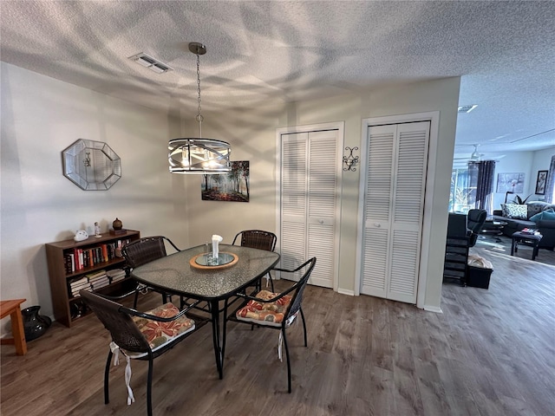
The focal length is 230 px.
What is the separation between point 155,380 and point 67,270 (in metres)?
1.50

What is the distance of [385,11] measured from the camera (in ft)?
4.71

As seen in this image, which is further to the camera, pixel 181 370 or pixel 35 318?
pixel 35 318

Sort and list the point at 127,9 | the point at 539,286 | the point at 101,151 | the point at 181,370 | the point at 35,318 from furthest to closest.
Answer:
the point at 539,286, the point at 101,151, the point at 35,318, the point at 181,370, the point at 127,9

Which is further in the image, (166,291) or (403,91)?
(403,91)

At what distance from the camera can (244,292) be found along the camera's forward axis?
249 cm

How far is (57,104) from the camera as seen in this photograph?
2439 mm

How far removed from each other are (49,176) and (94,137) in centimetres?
66

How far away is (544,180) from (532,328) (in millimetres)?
6838

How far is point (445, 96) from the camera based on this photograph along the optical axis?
241cm

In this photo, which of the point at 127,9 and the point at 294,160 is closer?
the point at 127,9

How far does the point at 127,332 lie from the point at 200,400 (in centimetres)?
73

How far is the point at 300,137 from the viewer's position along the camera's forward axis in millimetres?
3172

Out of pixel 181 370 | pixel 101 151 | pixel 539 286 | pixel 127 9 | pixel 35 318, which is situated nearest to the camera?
pixel 127 9

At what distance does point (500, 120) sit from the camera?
3979mm

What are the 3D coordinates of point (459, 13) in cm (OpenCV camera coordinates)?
(115, -123, 146)

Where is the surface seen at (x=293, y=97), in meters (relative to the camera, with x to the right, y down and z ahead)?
(0.21, -1.42, 2.96)

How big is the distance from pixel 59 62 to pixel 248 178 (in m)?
2.30

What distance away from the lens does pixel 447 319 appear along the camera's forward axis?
8.23 ft

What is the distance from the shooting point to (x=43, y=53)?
6.31ft

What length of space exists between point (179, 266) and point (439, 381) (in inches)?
89.2

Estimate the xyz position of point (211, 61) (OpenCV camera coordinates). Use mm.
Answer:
(-594, -1317, 2066)

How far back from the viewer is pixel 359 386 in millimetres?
1695
